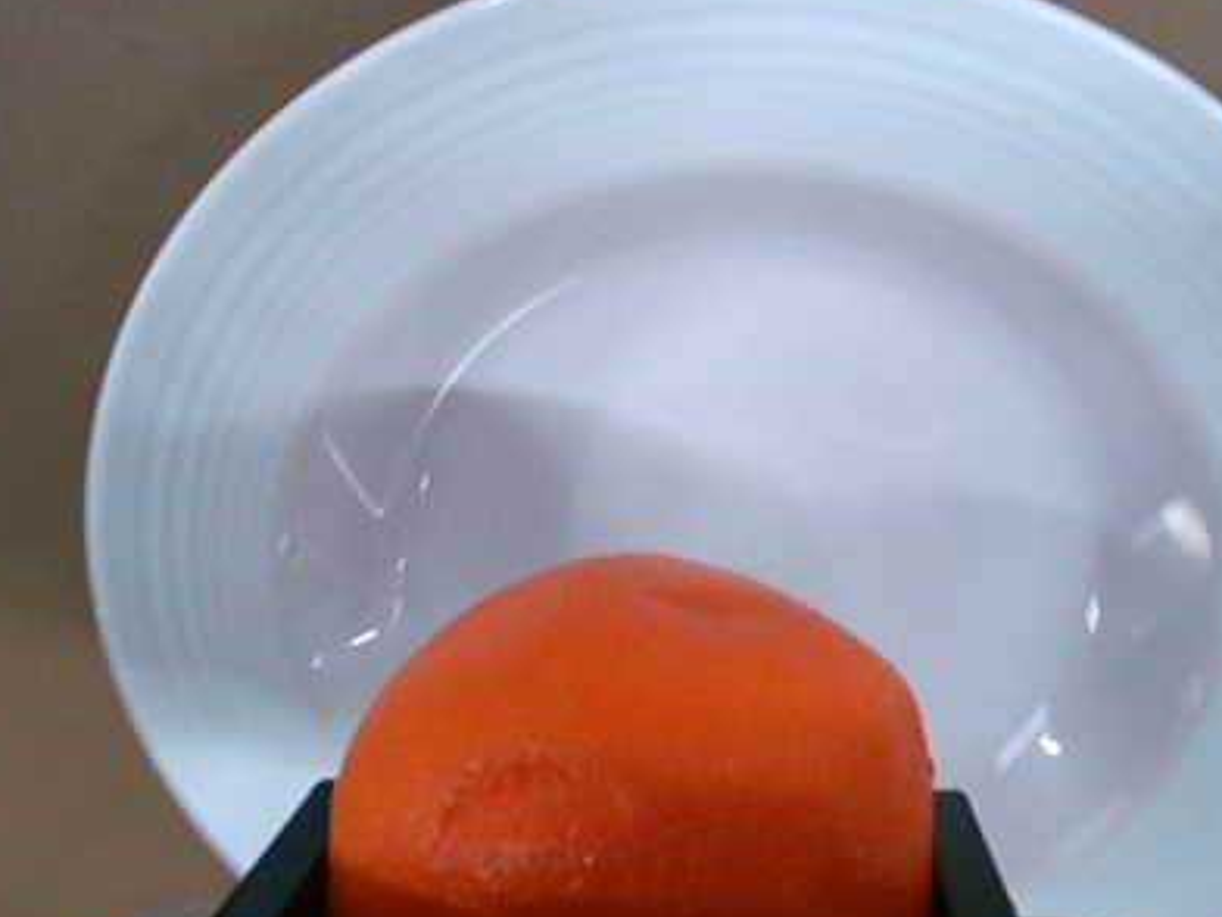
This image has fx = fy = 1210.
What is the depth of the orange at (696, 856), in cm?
12.7
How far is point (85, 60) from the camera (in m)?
0.196
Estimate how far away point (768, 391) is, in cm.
20.1
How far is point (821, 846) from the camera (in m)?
0.120
